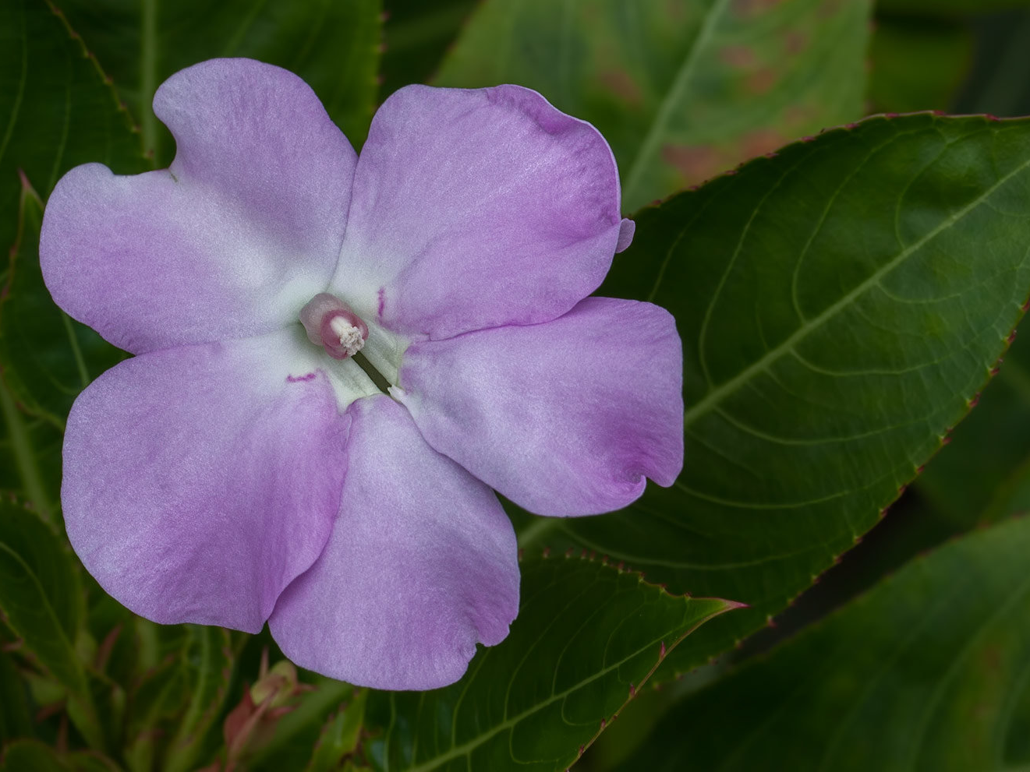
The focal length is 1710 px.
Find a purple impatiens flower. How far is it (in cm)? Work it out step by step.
Position in the image: (285, 394)
Opposite edges: (65, 485), (630, 236)
Span in pixels = sqrt((630 - 65)^2 + (485 - 236)^2) = 617 px
True span: about 5.4 cm
Depth = focal length * true span / span in pixels = 1710 * 5.4 / 617 = 15.0 cm
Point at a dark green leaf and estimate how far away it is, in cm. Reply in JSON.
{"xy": [826, 342], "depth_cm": 17.5}
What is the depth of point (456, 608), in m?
0.150
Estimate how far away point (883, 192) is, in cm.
16.9
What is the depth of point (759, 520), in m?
0.181
